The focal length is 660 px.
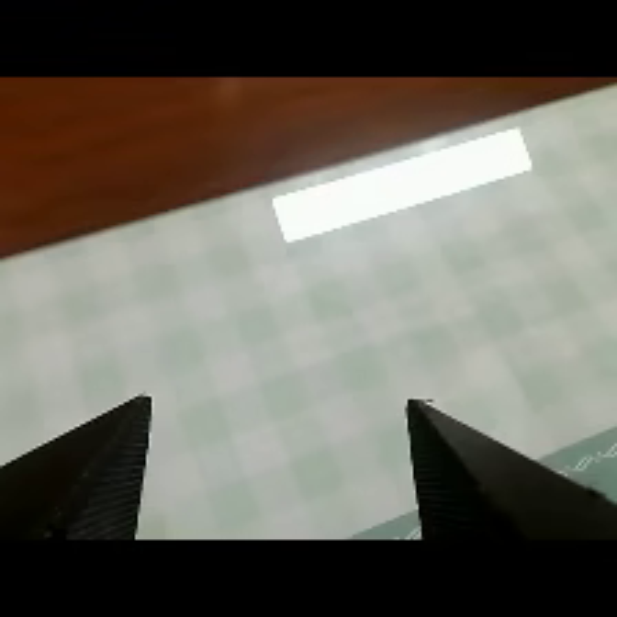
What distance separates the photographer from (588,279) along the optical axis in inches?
27.22

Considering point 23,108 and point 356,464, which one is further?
point 23,108

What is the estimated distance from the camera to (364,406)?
616mm

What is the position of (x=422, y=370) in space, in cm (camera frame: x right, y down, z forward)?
(13.0, 4.9, 63.5)

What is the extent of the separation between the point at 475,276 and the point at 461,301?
3.5cm

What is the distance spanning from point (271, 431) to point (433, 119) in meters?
0.433

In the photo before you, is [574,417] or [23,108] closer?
[574,417]

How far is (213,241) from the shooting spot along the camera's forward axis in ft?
2.270

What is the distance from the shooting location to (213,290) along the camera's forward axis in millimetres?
664

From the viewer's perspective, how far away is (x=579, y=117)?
2.630 feet

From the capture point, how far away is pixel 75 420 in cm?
59.4

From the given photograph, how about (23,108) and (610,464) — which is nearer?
(610,464)

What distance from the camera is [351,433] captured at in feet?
1.978

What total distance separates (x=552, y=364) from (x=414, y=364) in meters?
0.136

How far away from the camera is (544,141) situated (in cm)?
78.0

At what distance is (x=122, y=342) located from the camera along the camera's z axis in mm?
632

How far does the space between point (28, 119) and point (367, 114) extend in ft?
1.294

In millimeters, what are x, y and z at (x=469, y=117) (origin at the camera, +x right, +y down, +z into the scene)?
(219, -243, 795)

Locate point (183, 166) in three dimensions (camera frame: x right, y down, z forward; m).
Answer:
(-0.117, -0.171, 0.739)

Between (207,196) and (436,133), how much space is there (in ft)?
0.925

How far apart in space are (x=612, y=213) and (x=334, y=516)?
0.460m
